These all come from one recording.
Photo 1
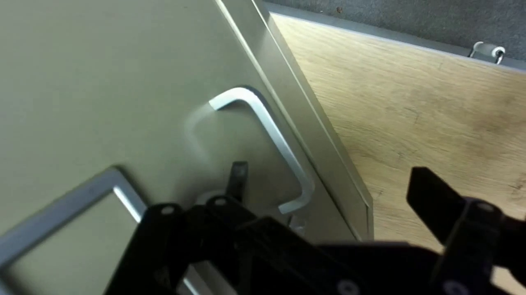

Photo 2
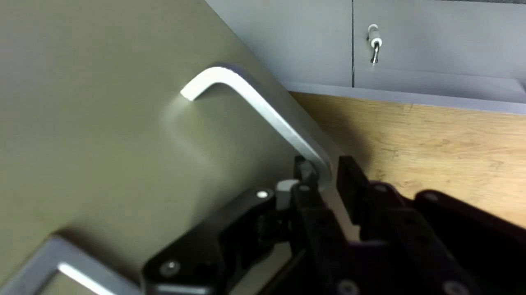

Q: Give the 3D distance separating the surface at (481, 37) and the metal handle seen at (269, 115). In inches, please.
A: 23.9
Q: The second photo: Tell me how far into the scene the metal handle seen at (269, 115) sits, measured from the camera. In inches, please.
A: 6.2
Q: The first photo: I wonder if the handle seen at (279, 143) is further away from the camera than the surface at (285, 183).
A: no
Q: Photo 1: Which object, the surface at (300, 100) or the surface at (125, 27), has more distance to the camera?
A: surface at (300, 100)
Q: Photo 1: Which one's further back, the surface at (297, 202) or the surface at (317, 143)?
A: surface at (317, 143)
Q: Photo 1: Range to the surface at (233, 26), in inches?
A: 11.0
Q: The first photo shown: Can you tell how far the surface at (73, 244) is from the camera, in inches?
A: 4.1
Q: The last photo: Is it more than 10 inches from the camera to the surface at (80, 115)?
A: no
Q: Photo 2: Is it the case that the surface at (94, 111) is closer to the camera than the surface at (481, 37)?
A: yes
